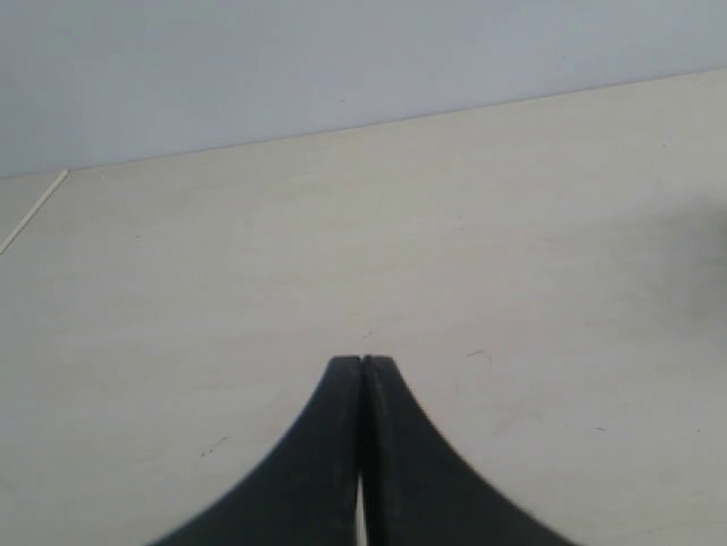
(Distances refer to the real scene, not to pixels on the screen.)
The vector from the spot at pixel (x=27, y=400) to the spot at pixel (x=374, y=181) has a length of 34.0 centimetres.
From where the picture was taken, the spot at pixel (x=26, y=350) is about 42.5 centimetres away.
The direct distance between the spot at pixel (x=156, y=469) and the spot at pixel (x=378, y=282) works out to 19.4 centimetres.
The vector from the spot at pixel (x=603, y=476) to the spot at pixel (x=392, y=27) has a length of 48.1 centimetres.
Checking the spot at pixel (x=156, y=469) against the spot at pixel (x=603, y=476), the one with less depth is the spot at pixel (x=603, y=476).
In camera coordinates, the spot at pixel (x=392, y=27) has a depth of 60.0 centimetres.
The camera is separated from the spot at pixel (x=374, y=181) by 55.6 centimetres.
